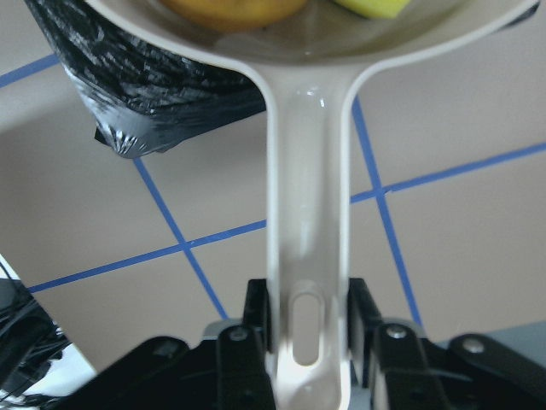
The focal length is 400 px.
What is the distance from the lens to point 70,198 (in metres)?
0.462

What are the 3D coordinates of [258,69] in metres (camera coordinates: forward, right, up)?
(0.143, -0.008, 0.048)

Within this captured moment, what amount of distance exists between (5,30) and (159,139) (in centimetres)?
22.0

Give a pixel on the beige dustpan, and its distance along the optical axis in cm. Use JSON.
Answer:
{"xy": [309, 196], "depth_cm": 14.9}

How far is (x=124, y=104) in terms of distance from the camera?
299 millimetres

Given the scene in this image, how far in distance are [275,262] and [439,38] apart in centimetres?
10.6

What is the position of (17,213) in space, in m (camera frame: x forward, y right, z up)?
(0.476, -0.314, -0.011)

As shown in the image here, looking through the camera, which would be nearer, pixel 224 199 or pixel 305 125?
pixel 305 125

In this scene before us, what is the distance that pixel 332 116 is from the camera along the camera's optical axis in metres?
0.146

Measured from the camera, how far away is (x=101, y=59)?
0.289 m

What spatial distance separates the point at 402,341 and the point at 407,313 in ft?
1.420

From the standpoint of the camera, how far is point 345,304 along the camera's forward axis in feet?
0.476

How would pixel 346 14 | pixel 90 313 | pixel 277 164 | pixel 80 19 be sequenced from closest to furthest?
1. pixel 277 164
2. pixel 346 14
3. pixel 80 19
4. pixel 90 313

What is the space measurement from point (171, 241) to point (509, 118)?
389 mm

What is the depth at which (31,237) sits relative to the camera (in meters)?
0.491

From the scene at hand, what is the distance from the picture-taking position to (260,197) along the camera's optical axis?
446 millimetres

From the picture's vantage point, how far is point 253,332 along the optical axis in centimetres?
11.1

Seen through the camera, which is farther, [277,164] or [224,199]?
[224,199]
